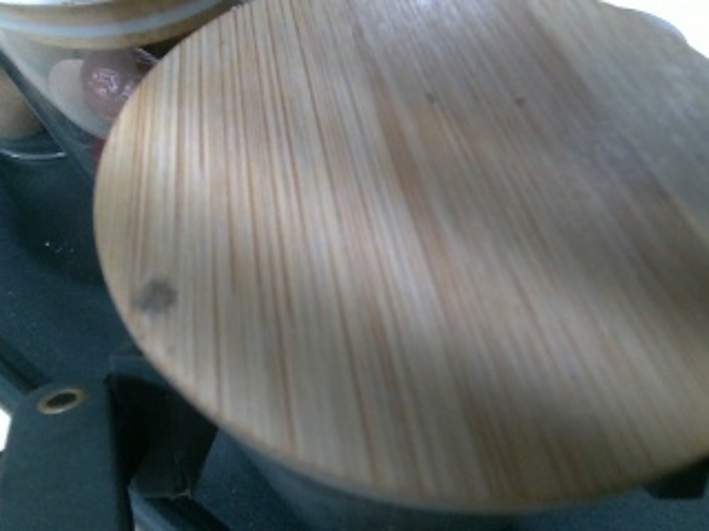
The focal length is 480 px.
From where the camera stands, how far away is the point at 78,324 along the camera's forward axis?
13.4cm

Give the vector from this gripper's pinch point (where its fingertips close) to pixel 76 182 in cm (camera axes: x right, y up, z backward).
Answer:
(-10.2, 3.4, -4.8)

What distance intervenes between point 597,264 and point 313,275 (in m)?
0.022

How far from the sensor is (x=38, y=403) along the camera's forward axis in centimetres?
6.2

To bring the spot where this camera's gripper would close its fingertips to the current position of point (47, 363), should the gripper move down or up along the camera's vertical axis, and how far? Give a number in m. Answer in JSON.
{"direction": "down", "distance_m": 0.020}

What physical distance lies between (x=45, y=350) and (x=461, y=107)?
13.2cm

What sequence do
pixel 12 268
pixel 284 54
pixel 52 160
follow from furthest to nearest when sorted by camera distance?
pixel 52 160 > pixel 12 268 > pixel 284 54

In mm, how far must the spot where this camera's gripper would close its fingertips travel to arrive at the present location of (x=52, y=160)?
133

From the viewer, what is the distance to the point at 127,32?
3.14 inches

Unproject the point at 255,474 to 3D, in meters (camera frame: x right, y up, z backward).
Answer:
(-0.021, -0.045, -0.103)

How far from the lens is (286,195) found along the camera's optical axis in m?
0.040

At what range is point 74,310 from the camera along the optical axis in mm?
136

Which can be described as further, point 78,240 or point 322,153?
point 78,240

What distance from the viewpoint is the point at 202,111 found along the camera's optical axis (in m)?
0.046

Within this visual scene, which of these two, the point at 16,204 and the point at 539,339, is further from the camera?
the point at 16,204

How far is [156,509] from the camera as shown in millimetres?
99

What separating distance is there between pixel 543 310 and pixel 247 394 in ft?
0.072

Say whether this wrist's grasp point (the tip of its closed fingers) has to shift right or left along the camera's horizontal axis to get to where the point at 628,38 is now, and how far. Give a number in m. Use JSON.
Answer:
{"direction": "right", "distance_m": 0.022}

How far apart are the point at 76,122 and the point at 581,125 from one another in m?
0.103

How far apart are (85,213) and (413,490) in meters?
0.156

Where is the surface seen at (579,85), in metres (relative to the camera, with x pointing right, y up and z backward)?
(0.023, 0.018, -0.048)

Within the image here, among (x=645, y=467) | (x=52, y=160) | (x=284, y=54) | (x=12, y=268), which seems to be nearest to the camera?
(x=645, y=467)

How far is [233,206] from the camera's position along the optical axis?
4.0 centimetres

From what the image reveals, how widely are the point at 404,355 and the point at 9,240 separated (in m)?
0.160

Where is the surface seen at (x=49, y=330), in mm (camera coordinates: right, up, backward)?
(-85, -18, -133)

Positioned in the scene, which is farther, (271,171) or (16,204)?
(16,204)

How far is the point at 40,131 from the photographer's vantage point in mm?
158
